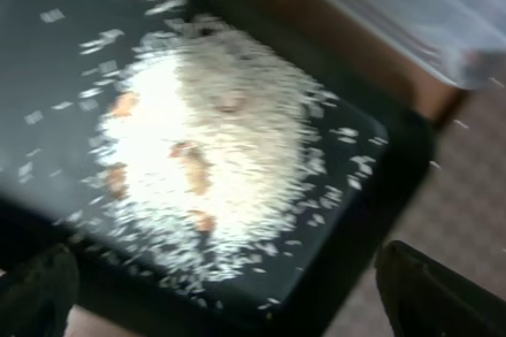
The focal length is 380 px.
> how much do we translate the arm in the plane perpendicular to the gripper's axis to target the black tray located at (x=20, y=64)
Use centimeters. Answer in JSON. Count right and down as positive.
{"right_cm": -12, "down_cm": -1}
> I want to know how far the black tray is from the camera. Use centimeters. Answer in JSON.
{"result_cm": 21}
